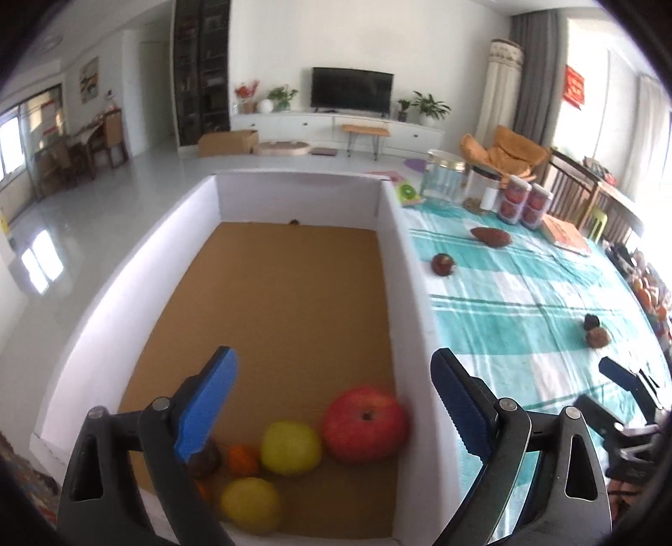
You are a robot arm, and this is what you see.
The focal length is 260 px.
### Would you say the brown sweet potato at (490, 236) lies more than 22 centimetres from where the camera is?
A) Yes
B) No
A

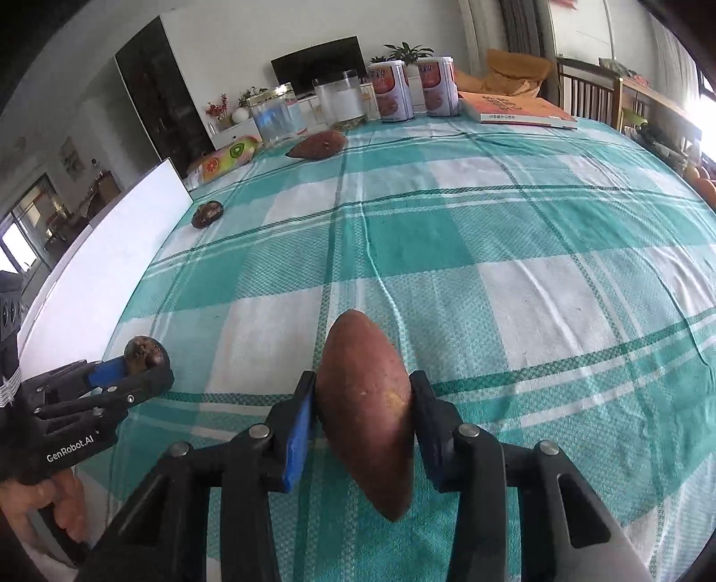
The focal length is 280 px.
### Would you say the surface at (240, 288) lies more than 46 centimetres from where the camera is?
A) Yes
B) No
B

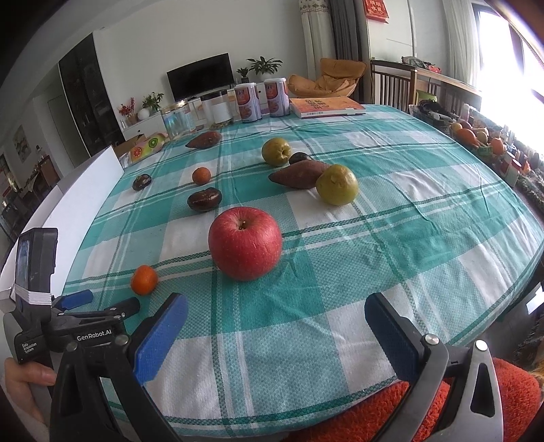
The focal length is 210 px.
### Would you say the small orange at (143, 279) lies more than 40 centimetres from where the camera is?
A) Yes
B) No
B

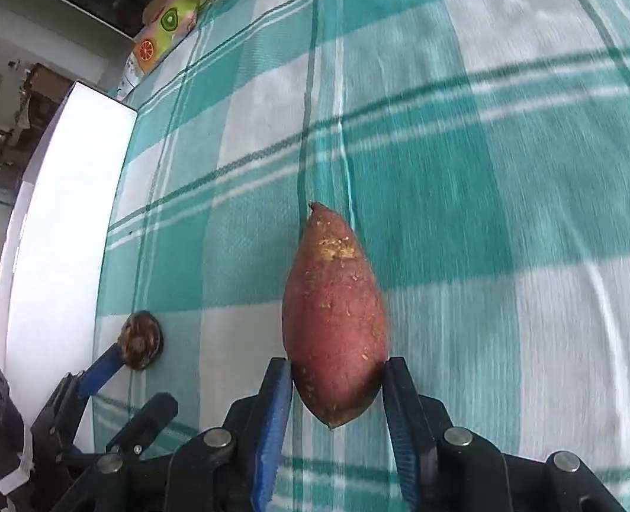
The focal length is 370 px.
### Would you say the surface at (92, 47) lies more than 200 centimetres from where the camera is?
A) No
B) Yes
B

